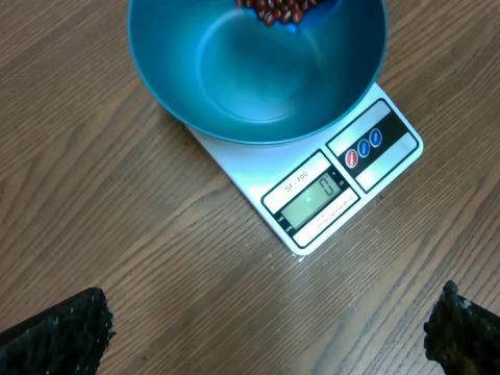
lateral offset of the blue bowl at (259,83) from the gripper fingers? left: 1.3 cm
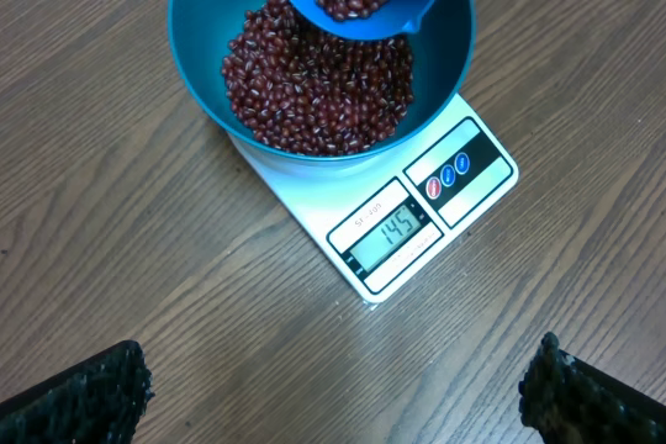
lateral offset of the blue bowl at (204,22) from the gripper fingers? left: 8.5 cm
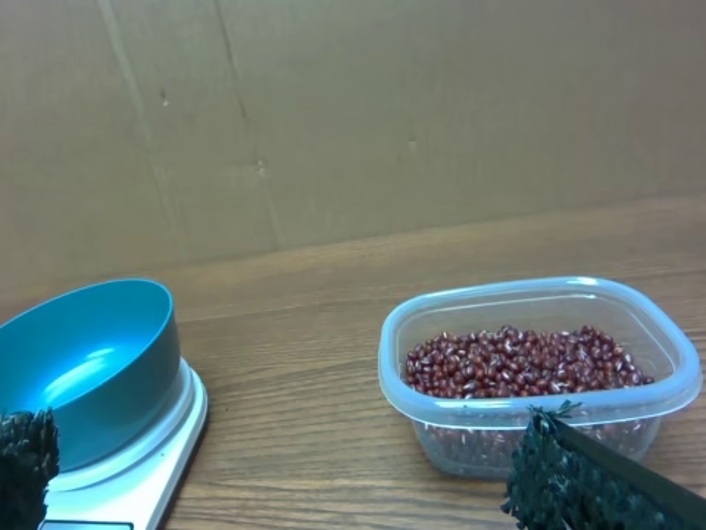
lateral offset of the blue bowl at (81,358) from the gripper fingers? left: 18.4 cm
